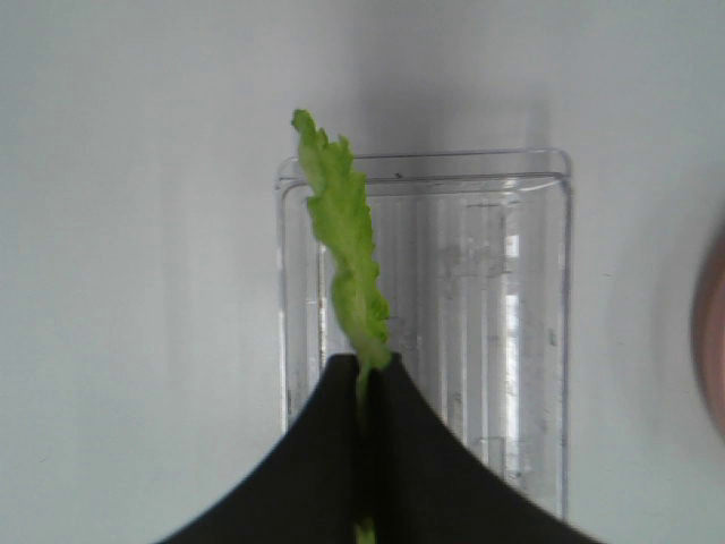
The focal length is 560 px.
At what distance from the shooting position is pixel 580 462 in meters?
0.317

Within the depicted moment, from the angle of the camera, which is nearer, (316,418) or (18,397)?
(316,418)

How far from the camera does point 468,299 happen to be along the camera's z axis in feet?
1.005

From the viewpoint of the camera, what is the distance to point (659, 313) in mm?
312

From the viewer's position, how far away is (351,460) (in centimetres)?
8.4

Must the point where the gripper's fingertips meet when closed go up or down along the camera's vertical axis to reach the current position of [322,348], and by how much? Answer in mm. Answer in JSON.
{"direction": "down", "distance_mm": 23}

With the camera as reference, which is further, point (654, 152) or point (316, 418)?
point (654, 152)

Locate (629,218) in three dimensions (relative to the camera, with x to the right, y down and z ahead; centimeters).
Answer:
(14.7, -1.6, 30.8)

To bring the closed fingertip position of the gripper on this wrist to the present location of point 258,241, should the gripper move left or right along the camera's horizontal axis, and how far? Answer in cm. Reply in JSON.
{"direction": "left", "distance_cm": 5.4}

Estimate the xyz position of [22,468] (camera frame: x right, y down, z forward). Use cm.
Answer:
(-18.0, 11.8, 30.0)

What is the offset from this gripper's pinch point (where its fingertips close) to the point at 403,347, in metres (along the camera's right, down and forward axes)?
(0.024, 0.023, 0.186)

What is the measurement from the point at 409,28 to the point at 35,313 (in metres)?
0.246

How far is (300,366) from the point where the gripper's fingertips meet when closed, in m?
0.190

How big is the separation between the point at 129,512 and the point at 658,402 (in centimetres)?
29.7

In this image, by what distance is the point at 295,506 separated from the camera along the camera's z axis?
6.6 centimetres

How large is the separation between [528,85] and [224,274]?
0.191 m

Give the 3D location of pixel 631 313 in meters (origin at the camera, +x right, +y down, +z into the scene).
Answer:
(0.150, 0.037, 0.312)

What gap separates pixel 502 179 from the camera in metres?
0.301

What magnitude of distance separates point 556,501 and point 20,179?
33.7 centimetres

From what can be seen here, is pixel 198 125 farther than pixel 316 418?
Yes

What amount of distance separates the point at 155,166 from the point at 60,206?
0.174 ft

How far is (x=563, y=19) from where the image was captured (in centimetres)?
29.7

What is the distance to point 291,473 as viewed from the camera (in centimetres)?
7.5

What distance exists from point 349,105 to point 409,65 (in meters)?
0.038

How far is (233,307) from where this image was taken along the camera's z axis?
30.1 centimetres
